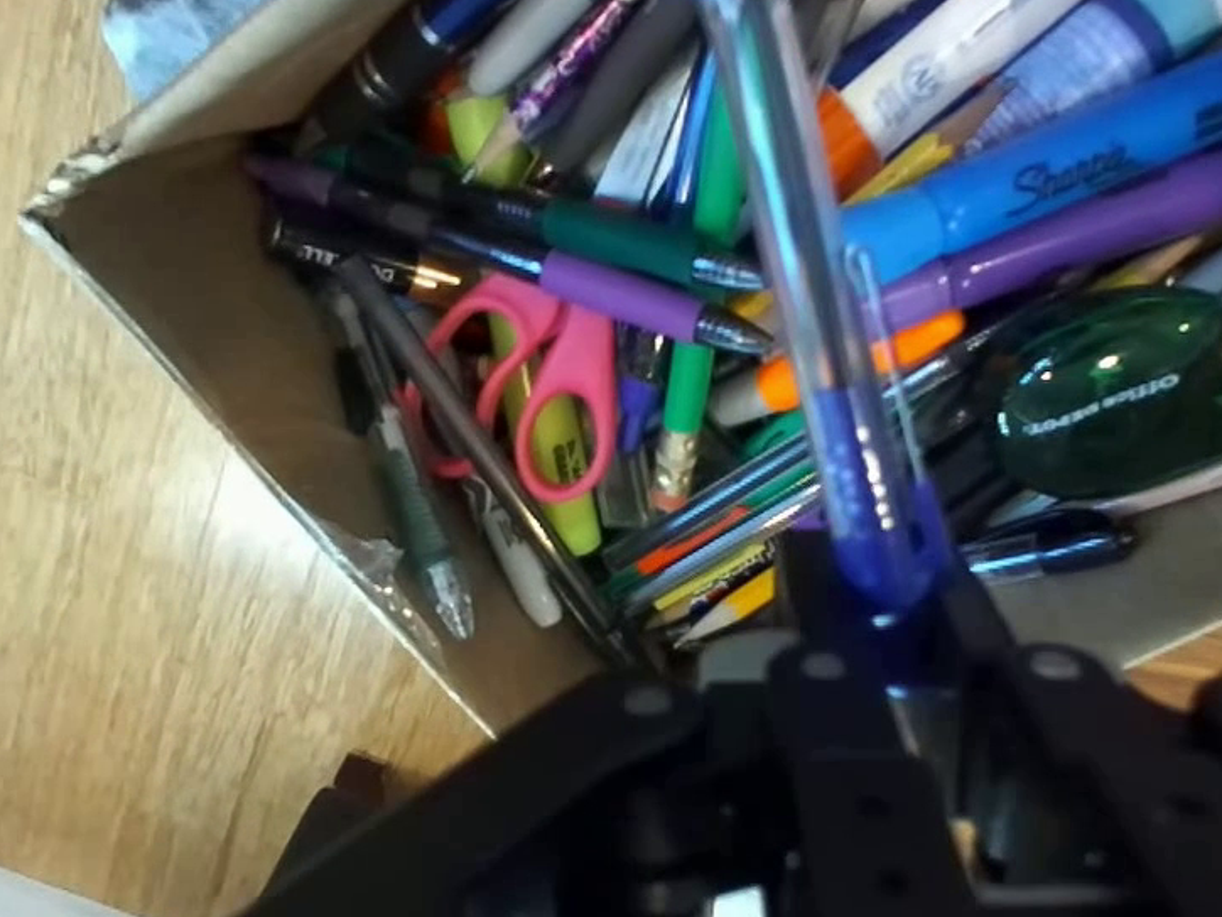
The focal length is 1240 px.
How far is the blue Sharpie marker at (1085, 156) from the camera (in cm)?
26.0
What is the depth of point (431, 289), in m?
0.29
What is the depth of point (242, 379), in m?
0.27
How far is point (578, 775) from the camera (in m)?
0.11
